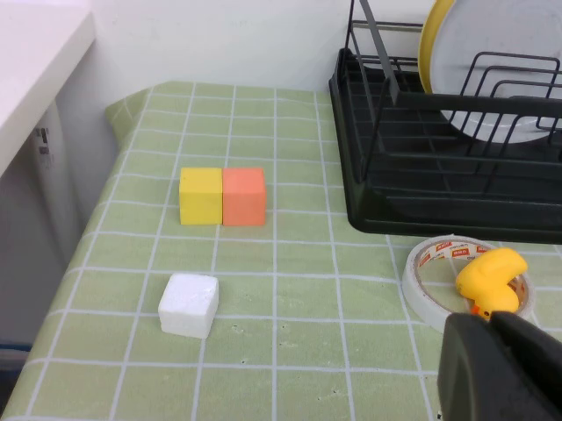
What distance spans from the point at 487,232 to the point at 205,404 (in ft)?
0.917

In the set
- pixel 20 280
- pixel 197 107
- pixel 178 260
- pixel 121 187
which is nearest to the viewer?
pixel 178 260

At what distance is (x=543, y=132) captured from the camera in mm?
541

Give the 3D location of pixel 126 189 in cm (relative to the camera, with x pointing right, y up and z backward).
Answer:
(-14.2, 2.7, -49.8)

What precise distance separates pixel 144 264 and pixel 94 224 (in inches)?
2.81

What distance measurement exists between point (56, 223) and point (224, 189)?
41.1 centimetres

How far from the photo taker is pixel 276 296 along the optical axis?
40.2 cm

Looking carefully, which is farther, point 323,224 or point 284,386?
point 323,224

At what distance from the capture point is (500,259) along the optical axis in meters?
0.385

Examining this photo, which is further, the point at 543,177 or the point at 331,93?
the point at 331,93

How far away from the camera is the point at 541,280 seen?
1.415ft

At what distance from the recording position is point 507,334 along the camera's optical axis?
0.324 ft

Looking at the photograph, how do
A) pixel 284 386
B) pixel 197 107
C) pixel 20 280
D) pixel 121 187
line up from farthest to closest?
1. pixel 20 280
2. pixel 197 107
3. pixel 121 187
4. pixel 284 386

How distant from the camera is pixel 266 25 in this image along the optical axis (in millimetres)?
664

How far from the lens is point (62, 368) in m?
0.346

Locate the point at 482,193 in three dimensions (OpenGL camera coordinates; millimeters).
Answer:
(175, 21, -457)

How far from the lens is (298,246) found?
0.447 m

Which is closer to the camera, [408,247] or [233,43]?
[408,247]

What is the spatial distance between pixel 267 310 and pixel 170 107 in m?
0.328

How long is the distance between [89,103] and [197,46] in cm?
17.6

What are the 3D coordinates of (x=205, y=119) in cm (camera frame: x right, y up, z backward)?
(-8.3, 11.2, -60.6)

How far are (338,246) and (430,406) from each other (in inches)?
5.98

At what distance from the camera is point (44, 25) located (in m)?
0.628
